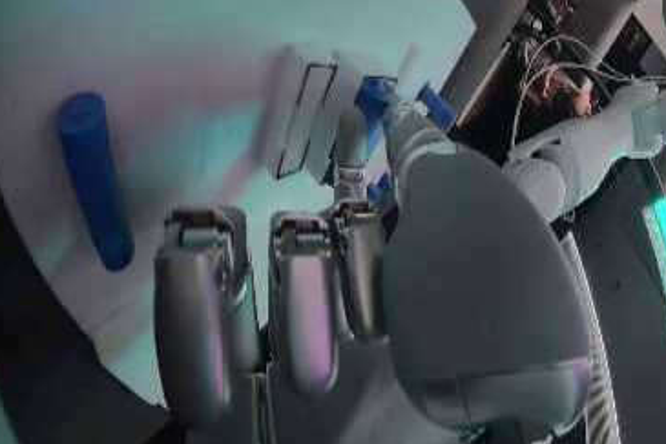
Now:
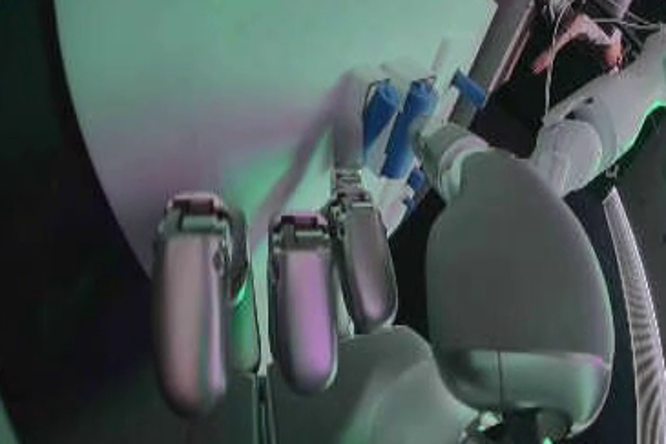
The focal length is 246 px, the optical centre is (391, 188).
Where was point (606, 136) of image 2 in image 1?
[571, 178]
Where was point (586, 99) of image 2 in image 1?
[553, 140]
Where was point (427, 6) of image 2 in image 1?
[401, 1]
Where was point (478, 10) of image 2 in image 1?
[457, 27]
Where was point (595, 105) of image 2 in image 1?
[562, 146]
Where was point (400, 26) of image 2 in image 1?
[367, 13]
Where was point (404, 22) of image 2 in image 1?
[372, 11]
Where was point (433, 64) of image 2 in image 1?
[399, 69]
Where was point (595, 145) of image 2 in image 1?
[559, 186]
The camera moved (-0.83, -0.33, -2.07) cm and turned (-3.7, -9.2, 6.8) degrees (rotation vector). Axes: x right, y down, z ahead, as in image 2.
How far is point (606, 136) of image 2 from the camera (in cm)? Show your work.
Same point in image 1: (571, 178)
Lens distortion: too large to triangulate
Depth by eye ~ 28.9 cm
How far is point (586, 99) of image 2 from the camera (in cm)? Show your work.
Same point in image 1: (553, 140)
Lens distortion: too large to triangulate
Depth by eye ~ 31.8 cm
